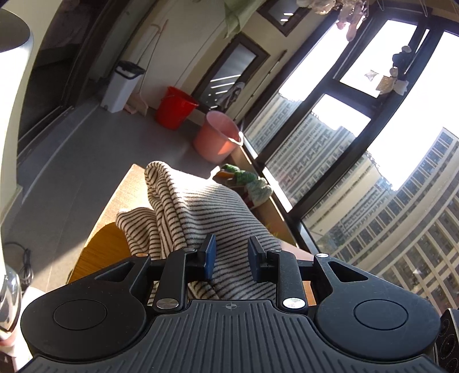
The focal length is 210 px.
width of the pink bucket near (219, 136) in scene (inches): 13.9
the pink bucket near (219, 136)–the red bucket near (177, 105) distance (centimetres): 46.9
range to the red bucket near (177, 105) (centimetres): 173.5
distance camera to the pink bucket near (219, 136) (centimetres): 176.2
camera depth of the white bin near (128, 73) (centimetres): 125.7
